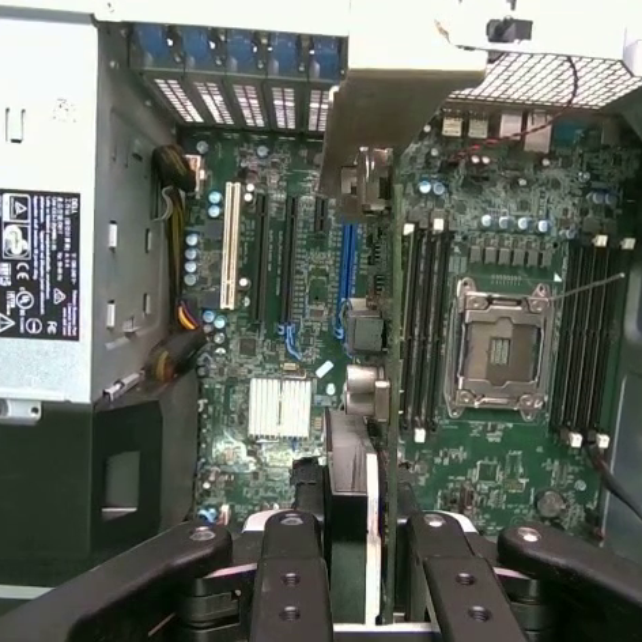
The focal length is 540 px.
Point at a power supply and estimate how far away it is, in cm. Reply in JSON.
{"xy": [23, 263], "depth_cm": 23.1}
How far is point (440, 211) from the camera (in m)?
0.376
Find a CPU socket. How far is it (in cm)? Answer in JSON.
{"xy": [501, 347], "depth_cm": 38.8}
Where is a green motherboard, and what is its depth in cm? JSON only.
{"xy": [294, 333], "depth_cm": 38.3}
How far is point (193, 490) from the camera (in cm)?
38.6
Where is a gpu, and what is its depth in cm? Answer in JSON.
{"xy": [350, 490], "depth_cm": 12.0}
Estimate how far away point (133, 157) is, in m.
0.280
